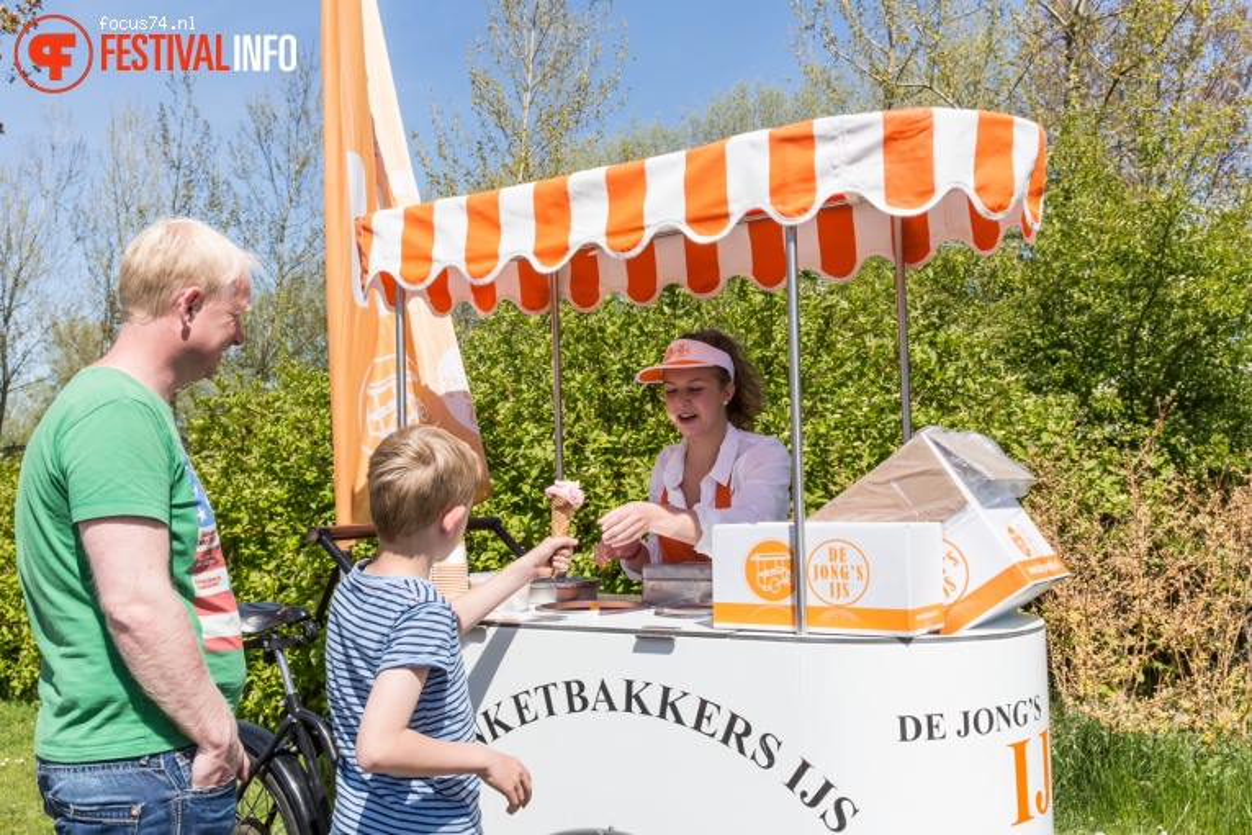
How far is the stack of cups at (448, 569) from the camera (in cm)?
334.0
